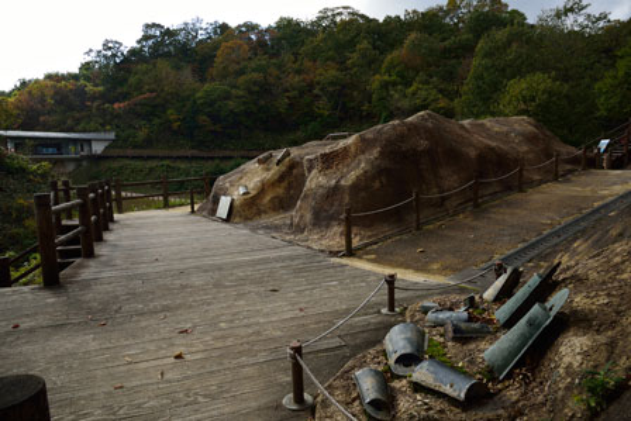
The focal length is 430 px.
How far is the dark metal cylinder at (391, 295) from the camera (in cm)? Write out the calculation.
Endpoints: (390, 273), (390, 313)
Actual size ≈ 39.7 cm
Size in the image = 313 - 273 = 40 px
Depth = focal length * actual size / size in the image = 430 * 39.7 / 40 = 426.8 cm
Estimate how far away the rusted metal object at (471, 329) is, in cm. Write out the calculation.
Endpoints: (444, 331), (491, 327)
Actual size ≈ 35.3 cm
Size in the image = sqrt((491 - 444)^2 + (331 - 327)^2) = 47 px
Depth = focal length * actual size / size in the image = 430 * 35.3 / 47 = 323.0 cm
